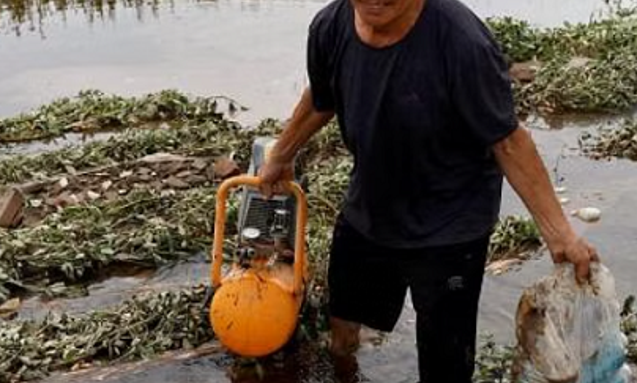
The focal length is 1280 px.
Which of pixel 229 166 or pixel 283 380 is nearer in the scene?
pixel 283 380

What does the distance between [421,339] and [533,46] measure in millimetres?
4571

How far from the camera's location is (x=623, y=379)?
13.4 feet

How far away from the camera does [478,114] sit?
3.59 m

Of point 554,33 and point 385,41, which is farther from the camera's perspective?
point 554,33

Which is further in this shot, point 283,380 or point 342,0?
point 283,380

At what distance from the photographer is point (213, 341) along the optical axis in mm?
4765

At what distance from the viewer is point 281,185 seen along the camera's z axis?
4.30 m

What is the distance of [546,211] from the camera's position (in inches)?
146

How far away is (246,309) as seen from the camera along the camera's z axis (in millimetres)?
4242

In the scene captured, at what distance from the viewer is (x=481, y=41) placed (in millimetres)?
3573

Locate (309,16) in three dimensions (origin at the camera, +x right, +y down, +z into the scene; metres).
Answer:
(-0.06, -1.33, 9.68)

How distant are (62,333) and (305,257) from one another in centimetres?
101

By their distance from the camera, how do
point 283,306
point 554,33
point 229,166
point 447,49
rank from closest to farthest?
point 447,49 < point 283,306 < point 229,166 < point 554,33

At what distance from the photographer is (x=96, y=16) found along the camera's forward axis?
32.5 ft

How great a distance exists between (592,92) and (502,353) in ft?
10.2

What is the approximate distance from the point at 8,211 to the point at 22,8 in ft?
15.7

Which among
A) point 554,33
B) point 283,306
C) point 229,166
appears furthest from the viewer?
point 554,33

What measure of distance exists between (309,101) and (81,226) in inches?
74.1

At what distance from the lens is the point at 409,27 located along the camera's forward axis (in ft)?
11.9

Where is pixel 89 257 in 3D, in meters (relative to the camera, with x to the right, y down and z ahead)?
(-0.95, 0.27, 5.38)

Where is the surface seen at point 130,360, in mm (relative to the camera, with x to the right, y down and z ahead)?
(-675, 605, 4654)

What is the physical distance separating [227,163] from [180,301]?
5.12 ft
